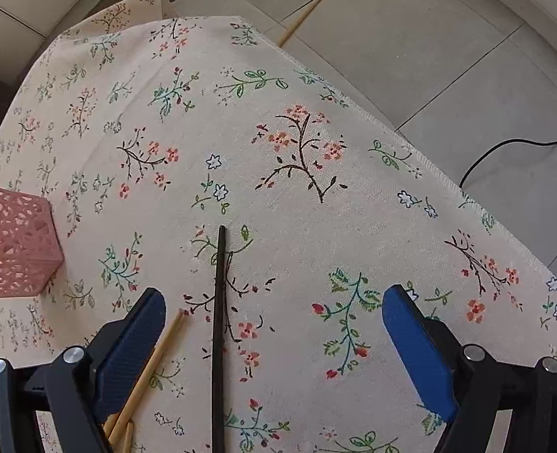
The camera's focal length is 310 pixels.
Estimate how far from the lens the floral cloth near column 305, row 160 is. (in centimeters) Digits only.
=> 15.3
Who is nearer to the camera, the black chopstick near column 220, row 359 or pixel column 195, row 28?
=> black chopstick near column 220, row 359
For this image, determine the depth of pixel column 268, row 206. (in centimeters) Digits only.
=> 15.8
